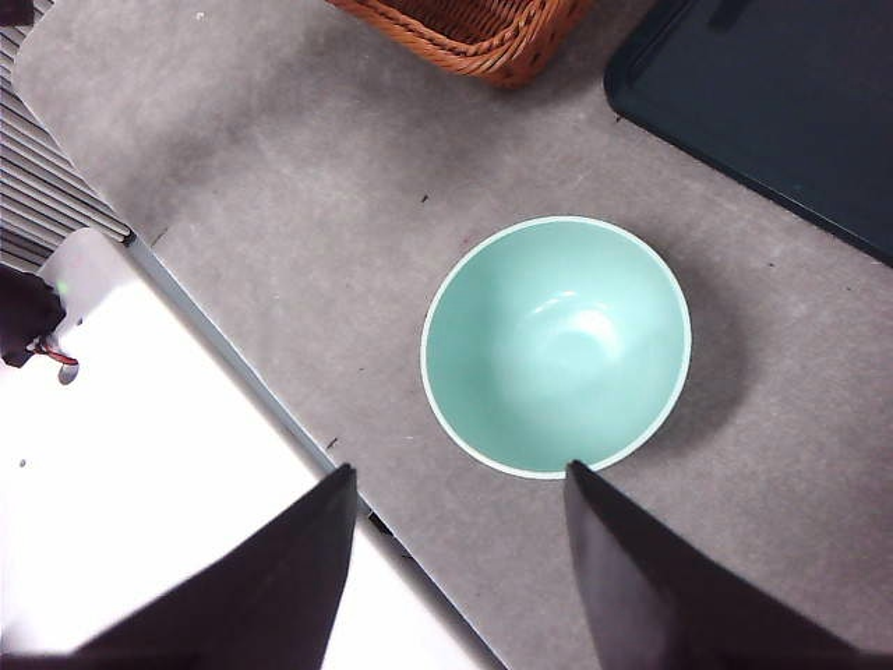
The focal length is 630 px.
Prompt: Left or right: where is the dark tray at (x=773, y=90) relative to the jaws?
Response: Right

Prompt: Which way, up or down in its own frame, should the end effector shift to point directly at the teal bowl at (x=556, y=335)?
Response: Down

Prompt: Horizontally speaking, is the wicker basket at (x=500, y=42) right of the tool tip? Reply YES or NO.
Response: YES

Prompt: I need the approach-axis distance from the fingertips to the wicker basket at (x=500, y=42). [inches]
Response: About 10.0 in

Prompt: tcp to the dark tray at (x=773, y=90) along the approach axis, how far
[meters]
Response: About 0.246 m

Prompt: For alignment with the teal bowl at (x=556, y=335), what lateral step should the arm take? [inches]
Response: Right by 2.0 in

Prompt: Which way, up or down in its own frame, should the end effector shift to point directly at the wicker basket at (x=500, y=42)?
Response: Up

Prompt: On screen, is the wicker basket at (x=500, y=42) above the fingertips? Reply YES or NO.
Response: YES

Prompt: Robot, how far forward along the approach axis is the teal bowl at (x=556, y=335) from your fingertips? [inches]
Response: About 8.0 in

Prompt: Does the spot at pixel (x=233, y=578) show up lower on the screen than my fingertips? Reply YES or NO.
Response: YES

